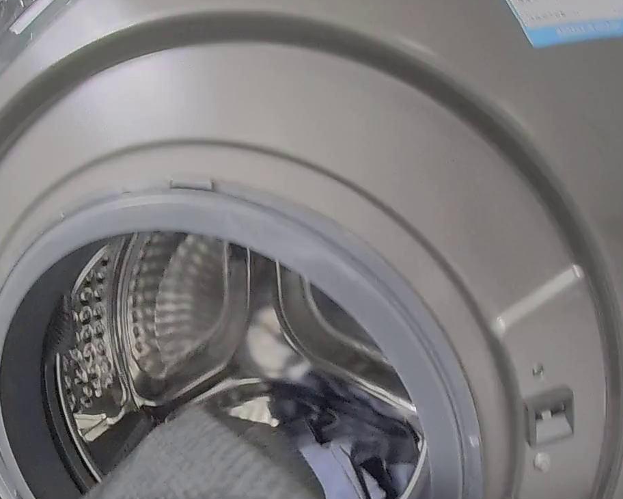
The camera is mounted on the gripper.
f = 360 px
Q1. From where the camera stands, is the point at x=162, y=345 or the point at x=121, y=183 closer?
A1. the point at x=121, y=183

Q2. From where the camera stands, is the point at x=272, y=343 or the point at x=23, y=377 closer?
A2. the point at x=23, y=377

Q3. From where the camera stands, is the point at x=128, y=422 or the point at x=240, y=127 closer?
A3. the point at x=240, y=127

Q4. Estimate the distance between the camera and the point at x=397, y=306. A rough figure will do.
A4. 138 millimetres

